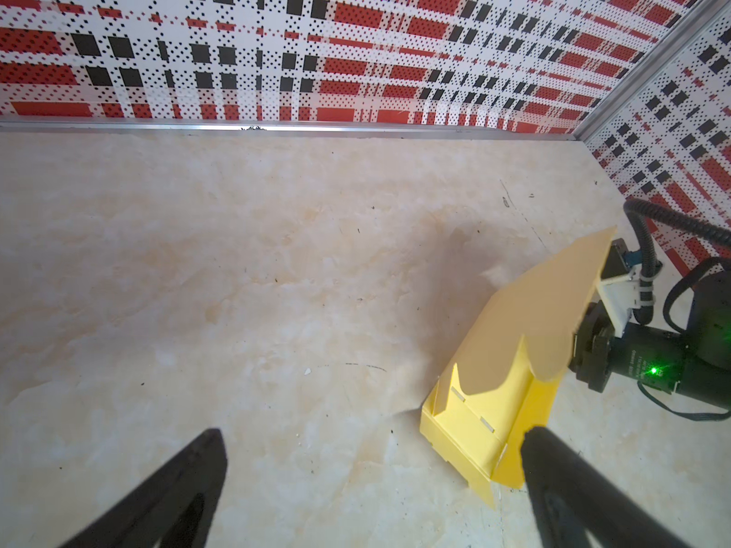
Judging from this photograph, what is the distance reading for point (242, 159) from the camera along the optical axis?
0.416 m

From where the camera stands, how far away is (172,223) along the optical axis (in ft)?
1.146

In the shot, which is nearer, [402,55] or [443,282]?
[443,282]

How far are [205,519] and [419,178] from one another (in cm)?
48.4

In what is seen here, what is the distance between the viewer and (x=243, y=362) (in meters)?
0.309

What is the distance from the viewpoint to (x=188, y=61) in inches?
15.33

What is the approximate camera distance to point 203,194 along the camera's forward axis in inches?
14.80

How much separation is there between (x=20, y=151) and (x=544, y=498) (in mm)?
512

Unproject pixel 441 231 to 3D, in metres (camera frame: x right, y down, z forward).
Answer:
(0.116, -0.061, 0.467)

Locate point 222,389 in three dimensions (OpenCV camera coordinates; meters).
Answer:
(-0.132, 0.101, 0.294)

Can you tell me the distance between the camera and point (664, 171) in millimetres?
668

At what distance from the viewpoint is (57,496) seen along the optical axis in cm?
23.5

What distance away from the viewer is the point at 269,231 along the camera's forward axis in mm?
381

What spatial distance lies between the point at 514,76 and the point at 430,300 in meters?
0.483

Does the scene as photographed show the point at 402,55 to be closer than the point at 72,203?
No

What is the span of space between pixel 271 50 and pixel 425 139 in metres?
0.282

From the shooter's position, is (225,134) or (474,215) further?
(474,215)
